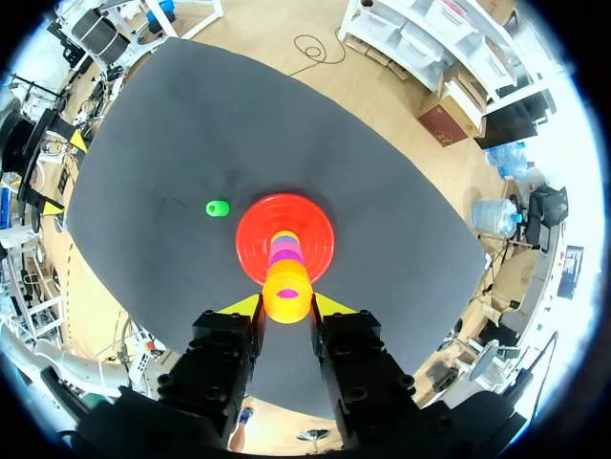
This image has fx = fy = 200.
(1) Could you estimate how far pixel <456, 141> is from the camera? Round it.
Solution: About 39 inches from the camera.
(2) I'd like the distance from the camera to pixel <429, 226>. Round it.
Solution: I'd say 15 inches.
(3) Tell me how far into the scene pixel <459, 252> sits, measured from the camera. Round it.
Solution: The camera is 15 inches from pixel <459, 252>.
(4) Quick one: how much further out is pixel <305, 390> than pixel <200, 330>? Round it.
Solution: Estimated 12 inches.
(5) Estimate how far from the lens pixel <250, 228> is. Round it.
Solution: It's 13 inches away.
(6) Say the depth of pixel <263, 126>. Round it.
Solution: It's roughly 14 inches from the lens.
